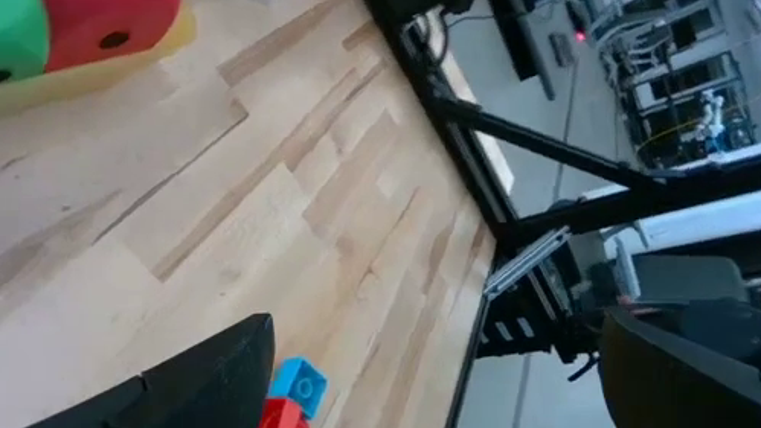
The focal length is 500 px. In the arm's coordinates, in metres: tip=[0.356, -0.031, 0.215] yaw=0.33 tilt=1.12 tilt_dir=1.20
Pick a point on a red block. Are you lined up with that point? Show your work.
Red block: pixel (112, 3)
Going straight down, the gripper lands at: (33, 397)
Gap right in the picture ≈ -0.040 m, after correcting for the viewing angle (in raw pixels, the point is right of the landing spot)
Gap up in the picture ≈ 0.165 m
Picture right, in the arm's axes = (cos(yaw), sin(yaw)) = (cos(0.33), sin(0.33)) = (0.946, 0.324)
Picture up, in the arm's axes = (-sin(yaw), cos(yaw)) = (-0.324, 0.946)
Move = gap right * picture right + gap up * picture up = -0.040 * (0.946, 0.324) + 0.165 * (-0.324, 0.946) = (-0.091, 0.143) m
Goal = tip + move = (0.356, -0.031) + (-0.091, 0.143) = (0.265, 0.112) m
Length of the move = sqrt((-0.091)^2 + 0.143^2) = 0.169 m
Lined up (within 0.02 m)? 0.169 >= 0.02, so no
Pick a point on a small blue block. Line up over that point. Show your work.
Small blue block: pixel (301, 383)
Going straight down, the gripper lands at: (33, 397)
Gap right in the picture ≈ 0.155 m
Gap up in the picture ≈ 0.022 m
Picture right, in the arm's axes = (cos(yaw), sin(yaw)) = (cos(0.33), sin(0.33)) = (0.946, 0.324)
Picture up, in the arm's axes = (-sin(yaw), cos(yaw)) = (-0.324, 0.946)
Move = gap right * picture right + gap up * picture up = 0.155 * (0.946, 0.324) + 0.022 * (-0.324, 0.946) = (0.140, 0.071) m
Goal = tip + move = (0.356, -0.031) + (0.140, 0.071) = (0.496, 0.040) m
Length of the move = sqrt(0.140^2 + 0.071^2) = 0.157 m
Already lined up (within 0.02 m)? 0.157 >= 0.02, so no
